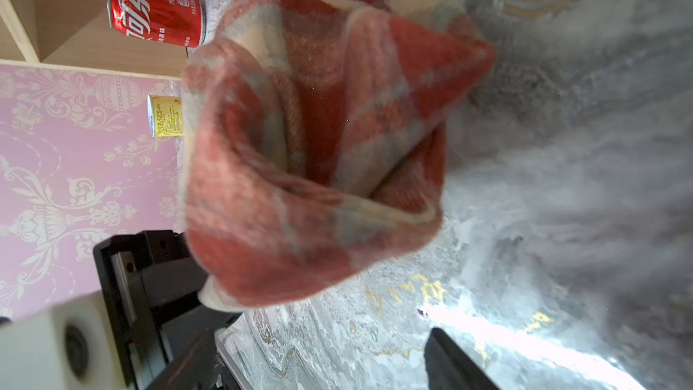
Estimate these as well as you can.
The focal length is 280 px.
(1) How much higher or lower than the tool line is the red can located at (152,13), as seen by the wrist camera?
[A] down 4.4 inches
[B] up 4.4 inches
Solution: B
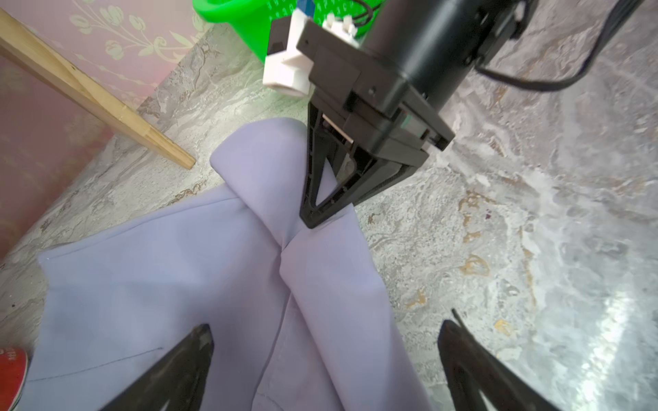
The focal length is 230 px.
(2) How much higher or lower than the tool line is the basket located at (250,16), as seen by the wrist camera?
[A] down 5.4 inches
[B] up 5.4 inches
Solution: B
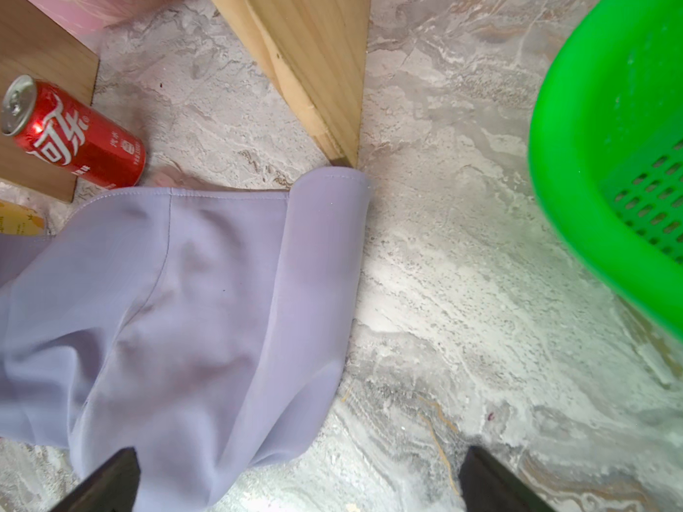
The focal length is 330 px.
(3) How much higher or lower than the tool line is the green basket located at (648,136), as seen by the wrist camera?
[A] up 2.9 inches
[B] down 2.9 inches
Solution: A
